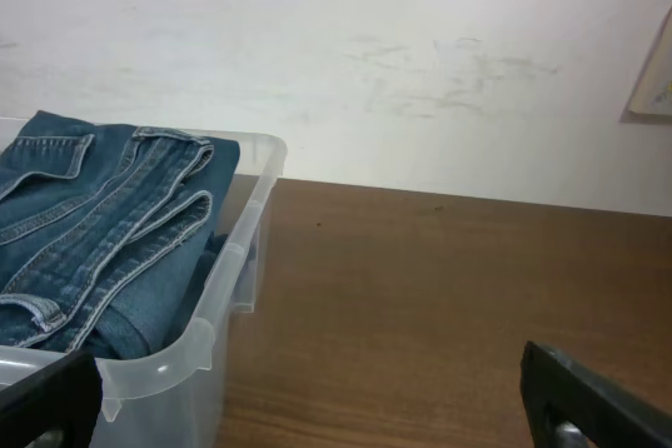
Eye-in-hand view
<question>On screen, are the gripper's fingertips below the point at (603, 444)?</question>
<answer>no</answer>
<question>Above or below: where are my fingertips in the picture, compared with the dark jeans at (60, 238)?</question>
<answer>below</answer>
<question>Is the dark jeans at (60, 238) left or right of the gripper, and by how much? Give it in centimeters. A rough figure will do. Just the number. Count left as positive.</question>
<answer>14</answer>
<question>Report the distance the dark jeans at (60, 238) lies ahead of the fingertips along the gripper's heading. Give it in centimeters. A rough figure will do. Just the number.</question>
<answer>14</answer>
